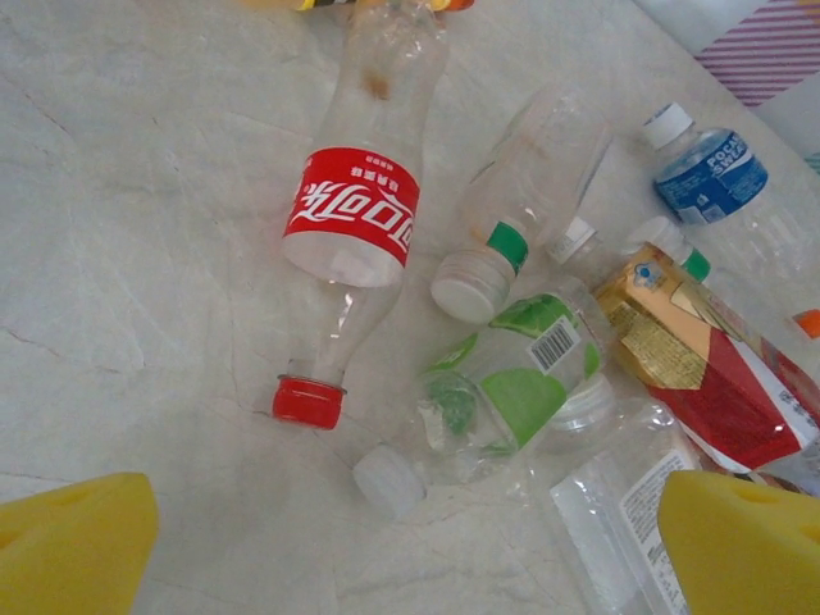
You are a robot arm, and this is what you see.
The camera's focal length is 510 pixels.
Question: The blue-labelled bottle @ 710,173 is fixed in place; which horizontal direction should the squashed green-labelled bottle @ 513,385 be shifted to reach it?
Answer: right

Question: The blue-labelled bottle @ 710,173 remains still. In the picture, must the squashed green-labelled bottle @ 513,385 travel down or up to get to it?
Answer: up

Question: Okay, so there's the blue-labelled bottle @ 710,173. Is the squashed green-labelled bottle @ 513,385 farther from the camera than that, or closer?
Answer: closer

